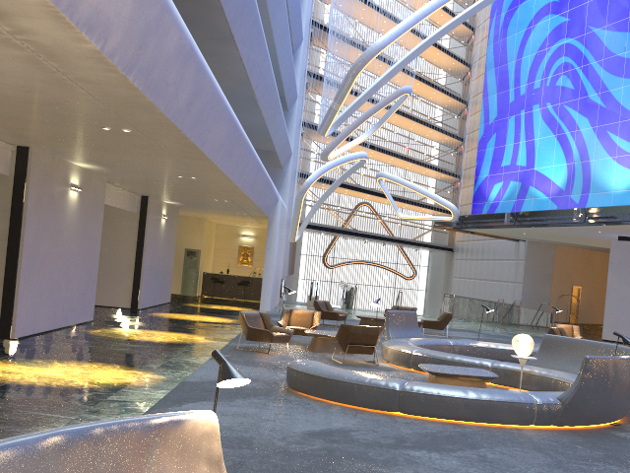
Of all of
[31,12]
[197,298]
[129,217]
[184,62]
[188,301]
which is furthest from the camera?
[197,298]

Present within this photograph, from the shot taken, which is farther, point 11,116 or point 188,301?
point 188,301

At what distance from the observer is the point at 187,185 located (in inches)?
846

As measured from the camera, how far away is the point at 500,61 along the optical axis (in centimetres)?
4054

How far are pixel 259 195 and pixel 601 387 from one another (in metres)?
15.7

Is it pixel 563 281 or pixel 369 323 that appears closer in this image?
pixel 369 323

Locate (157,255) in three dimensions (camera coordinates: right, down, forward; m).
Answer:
(-5.09, 0.63, 28.67)

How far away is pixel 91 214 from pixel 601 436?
13208mm

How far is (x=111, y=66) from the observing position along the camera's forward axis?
826 centimetres

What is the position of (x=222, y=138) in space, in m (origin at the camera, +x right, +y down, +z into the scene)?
(-1.57, -1.67, 15.17)

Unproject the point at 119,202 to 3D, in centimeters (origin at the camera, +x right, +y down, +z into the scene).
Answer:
(-534, -92, 2442)

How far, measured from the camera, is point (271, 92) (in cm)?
2451

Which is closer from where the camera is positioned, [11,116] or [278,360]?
[11,116]

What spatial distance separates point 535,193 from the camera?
3629 cm

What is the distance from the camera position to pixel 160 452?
14.2 feet

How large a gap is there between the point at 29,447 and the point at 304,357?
44.8 feet

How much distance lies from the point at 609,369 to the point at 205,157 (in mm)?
7497

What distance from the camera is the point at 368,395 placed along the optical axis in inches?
438

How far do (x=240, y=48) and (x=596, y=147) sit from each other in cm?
1883

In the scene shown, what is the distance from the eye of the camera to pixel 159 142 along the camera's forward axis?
1354cm

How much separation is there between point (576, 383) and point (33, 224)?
10.3 metres

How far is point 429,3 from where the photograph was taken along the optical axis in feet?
80.3

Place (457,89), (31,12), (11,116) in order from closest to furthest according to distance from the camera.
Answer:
(31,12)
(11,116)
(457,89)
